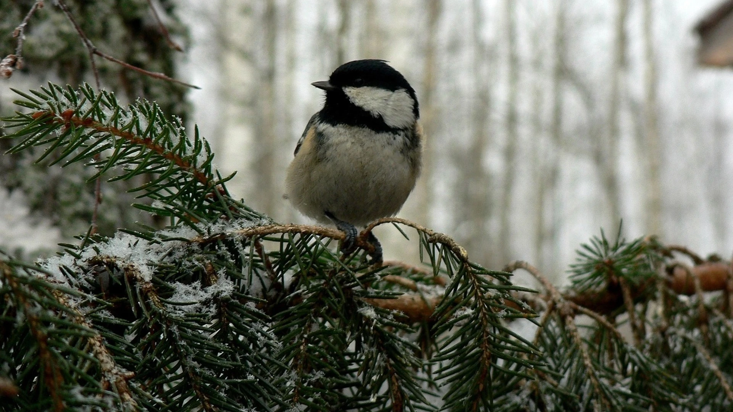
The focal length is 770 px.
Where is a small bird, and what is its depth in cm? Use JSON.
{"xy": [358, 150], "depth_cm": 25.9}
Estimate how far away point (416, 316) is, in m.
0.193
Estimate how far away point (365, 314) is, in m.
0.163
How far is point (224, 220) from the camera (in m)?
0.168
